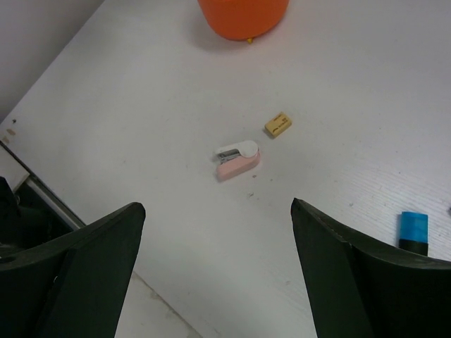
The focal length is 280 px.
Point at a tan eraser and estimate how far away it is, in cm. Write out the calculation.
Pixel: (277, 124)
Edge pixels: (268, 132), (288, 117)
Apparent size = sqrt((288 - 268)^2 + (132 - 117)^2) = 25 px
Physical size: about 3.6 cm
Depth = focal length * physical size / apparent size = 280 * 3.6 / 25 = 40.3 cm
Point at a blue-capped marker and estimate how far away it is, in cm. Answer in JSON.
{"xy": [414, 232], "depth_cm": 30.1}
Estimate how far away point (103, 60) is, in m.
0.555
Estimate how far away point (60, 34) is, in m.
0.617
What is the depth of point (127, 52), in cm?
54.4
